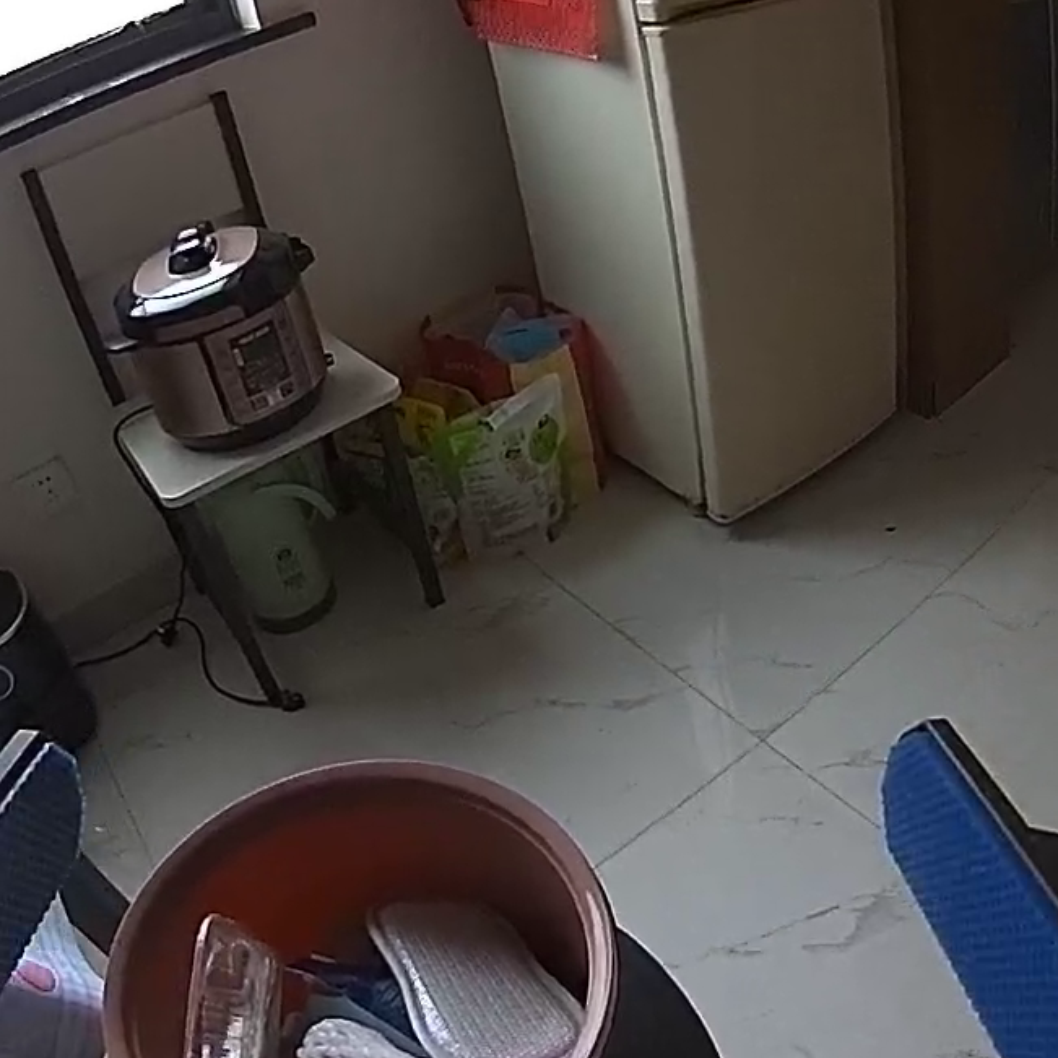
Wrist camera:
Of the pressure cooker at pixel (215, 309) and the fridge at pixel (702, 176), the more compact one in real life is the pressure cooker.
To reach the fridge at pixel (702, 176), the pressure cooker would have to move horizontally in the image, toward the right.
For horizontal centring in the image, the brown bucket at pixel (314, 852) has to move to the right.
Pushing the brown bucket at pixel (314, 852) to the pressure cooker moves it, in depth from the camera, farther
Toward the brown bucket at pixel (314, 852), the pressure cooker must move in the image in this vertical direction: down.
